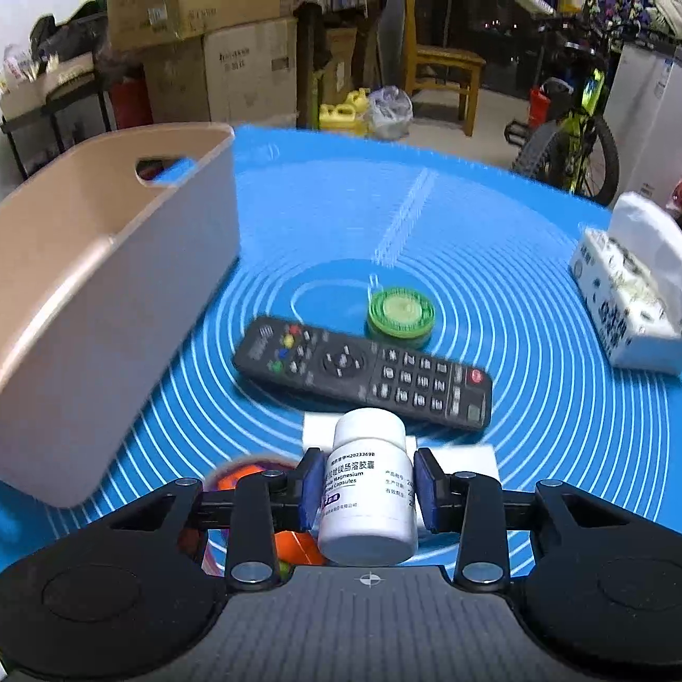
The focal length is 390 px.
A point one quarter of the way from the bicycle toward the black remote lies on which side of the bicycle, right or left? Left
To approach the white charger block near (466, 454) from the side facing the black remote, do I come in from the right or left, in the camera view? Left
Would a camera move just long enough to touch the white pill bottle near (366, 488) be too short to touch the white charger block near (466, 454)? Yes
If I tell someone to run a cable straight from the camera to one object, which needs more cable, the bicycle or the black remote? The bicycle
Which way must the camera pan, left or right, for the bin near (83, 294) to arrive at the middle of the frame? Left
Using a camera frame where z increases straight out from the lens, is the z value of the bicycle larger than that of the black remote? Yes
